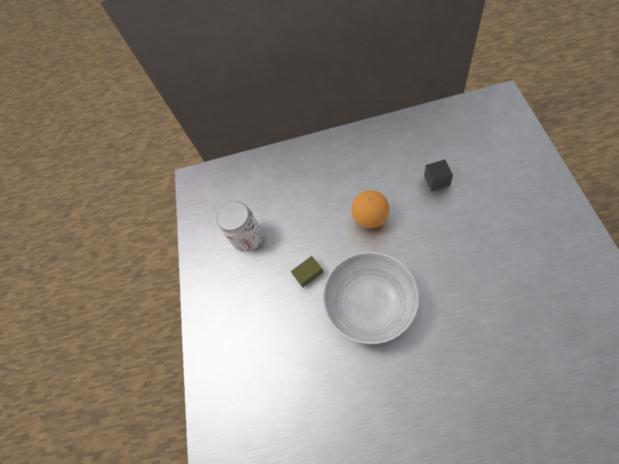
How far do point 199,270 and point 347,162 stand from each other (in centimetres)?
43.2

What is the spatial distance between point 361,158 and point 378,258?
283 mm

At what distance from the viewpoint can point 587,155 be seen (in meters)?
1.744

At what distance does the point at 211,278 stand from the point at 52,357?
4.214ft

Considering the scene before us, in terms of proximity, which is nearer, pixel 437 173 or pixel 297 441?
pixel 297 441

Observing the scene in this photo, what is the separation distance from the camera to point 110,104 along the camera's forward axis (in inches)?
94.07

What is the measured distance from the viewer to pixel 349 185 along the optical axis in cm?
95.1

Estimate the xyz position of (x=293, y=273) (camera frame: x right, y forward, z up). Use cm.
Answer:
(-3.3, 84.9, -8.7)

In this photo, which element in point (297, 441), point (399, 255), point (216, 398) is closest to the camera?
point (297, 441)

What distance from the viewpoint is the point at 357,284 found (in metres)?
0.834

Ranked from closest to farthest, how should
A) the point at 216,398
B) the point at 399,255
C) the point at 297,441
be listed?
the point at 297,441
the point at 216,398
the point at 399,255

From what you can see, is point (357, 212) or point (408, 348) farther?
point (357, 212)

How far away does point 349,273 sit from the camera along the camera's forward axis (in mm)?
831

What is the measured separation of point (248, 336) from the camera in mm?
828

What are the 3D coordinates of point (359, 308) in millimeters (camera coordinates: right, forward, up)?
(100, 813, -155)

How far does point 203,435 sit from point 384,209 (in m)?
0.561

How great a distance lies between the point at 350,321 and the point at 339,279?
8.6 cm

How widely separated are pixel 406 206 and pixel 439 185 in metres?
0.084

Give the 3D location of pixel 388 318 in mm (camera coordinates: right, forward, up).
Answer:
(154, 794, -169)

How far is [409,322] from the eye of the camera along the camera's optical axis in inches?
29.05

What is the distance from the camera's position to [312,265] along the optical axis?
0.850 metres

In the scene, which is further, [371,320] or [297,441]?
[371,320]

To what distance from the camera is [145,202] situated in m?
2.022
